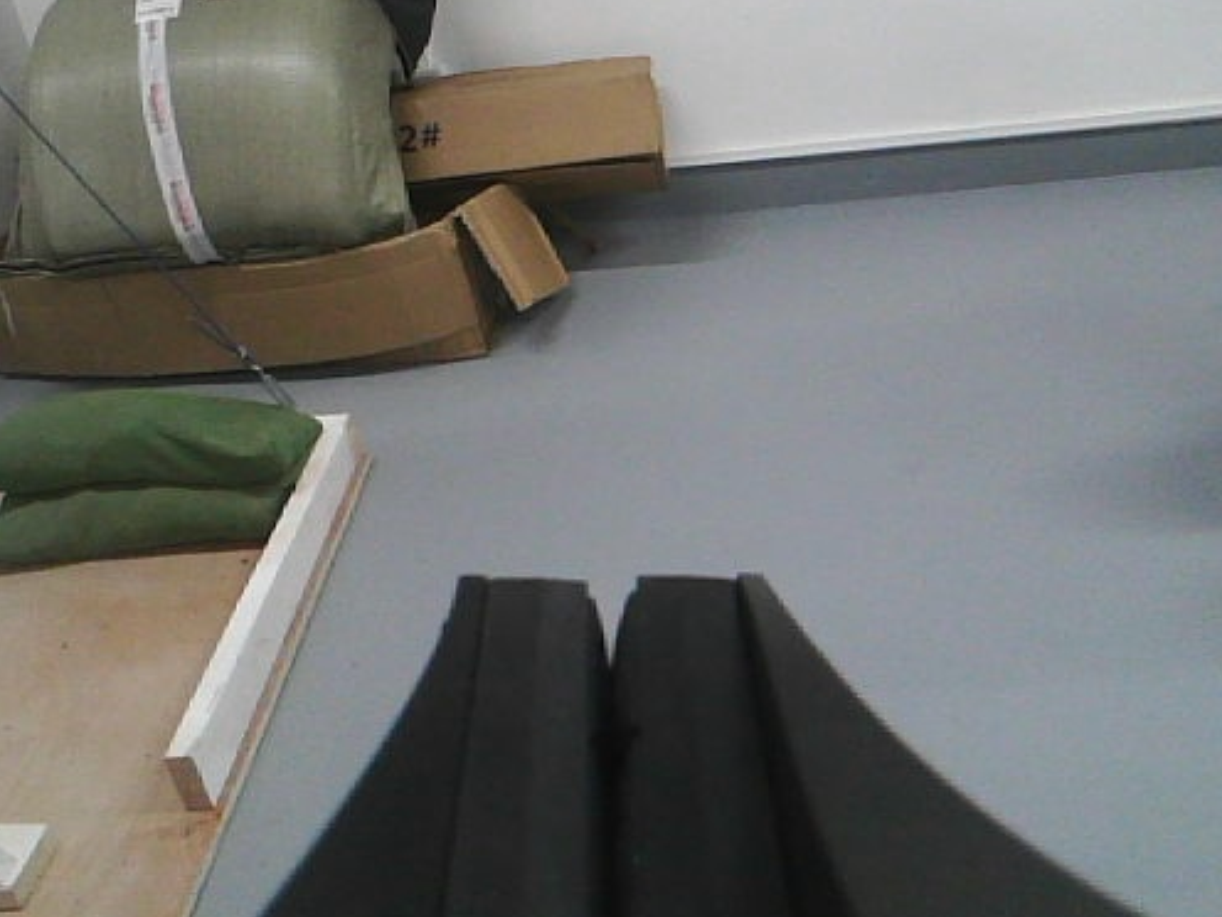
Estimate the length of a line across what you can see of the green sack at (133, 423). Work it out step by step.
Actual size ≈ 13.2 cm
Opposite edges: (132, 389), (135, 483)
Size in pixels = sqrt((135 - 132)^2 + (483 - 389)^2) = 94 px
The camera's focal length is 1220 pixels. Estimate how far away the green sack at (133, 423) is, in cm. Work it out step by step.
Distance from the camera = focal length * actual size / size in pixels = 1220 * 13.2 / 94 = 171.3 cm
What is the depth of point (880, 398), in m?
1.84
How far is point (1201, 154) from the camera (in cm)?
239.9
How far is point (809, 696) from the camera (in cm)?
10.5
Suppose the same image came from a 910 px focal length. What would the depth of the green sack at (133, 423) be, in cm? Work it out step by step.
Distance from the camera = focal length * actual size / size in pixels = 910 * 13.2 / 94 = 127.8 cm
